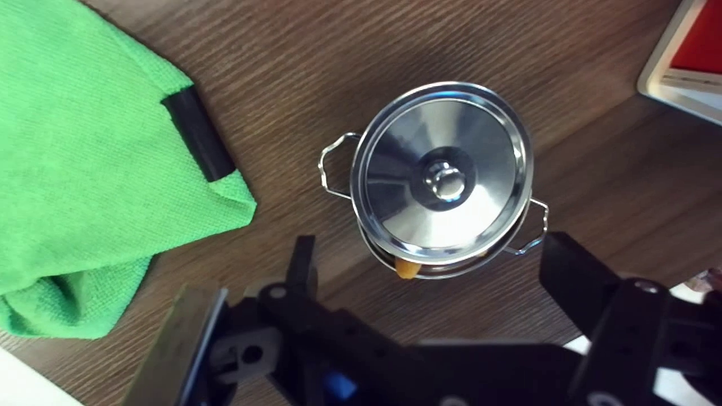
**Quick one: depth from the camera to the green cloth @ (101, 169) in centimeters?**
22.3 cm

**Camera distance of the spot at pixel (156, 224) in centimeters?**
22.9 cm

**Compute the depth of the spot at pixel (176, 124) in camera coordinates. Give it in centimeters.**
21.8 cm

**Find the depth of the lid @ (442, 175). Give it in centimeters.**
20.5 cm

